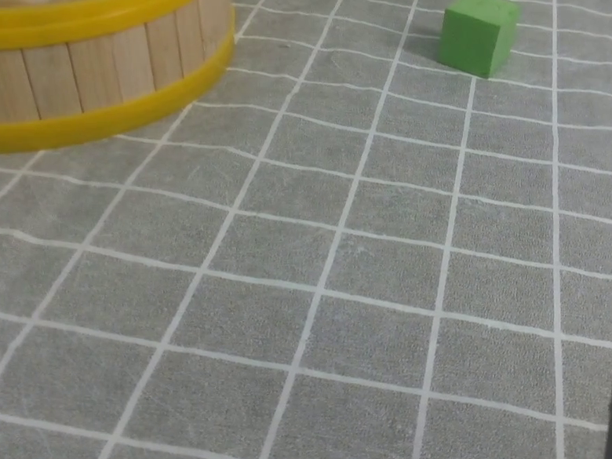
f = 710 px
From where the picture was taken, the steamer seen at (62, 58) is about 335mm away.
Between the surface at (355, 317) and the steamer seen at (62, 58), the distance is 178mm.
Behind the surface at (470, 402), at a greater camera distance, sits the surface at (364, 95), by 157mm.
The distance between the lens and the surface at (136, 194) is 334mm.
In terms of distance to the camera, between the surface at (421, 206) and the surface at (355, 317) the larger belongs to the surface at (421, 206).
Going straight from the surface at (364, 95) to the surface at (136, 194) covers 145mm.
